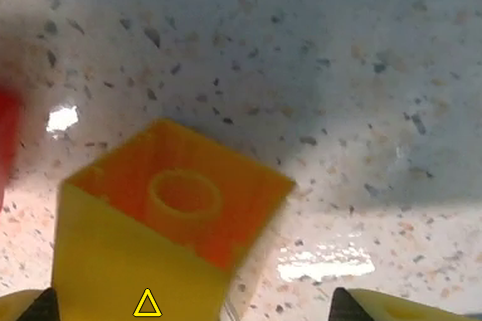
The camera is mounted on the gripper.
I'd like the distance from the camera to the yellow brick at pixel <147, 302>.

3 inches.

